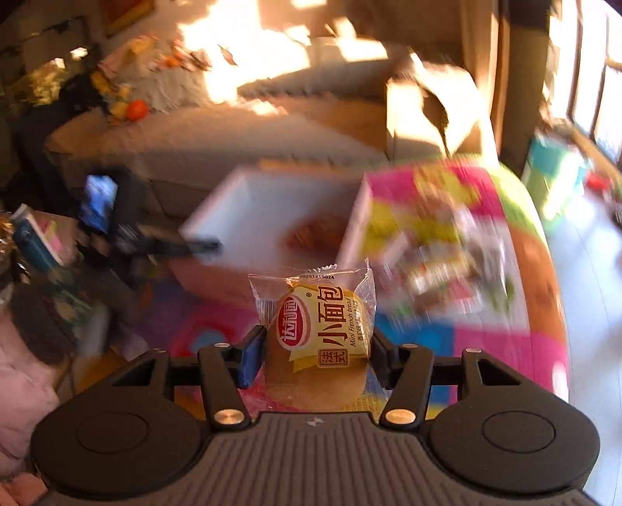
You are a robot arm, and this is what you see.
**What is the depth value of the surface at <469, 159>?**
about 534 millimeters

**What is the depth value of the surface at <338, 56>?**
about 1054 millimeters

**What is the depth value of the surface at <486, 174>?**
about 488 millimeters

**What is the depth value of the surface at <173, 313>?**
about 314 millimeters

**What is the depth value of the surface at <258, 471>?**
about 41 millimeters

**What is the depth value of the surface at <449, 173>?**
about 495 millimeters

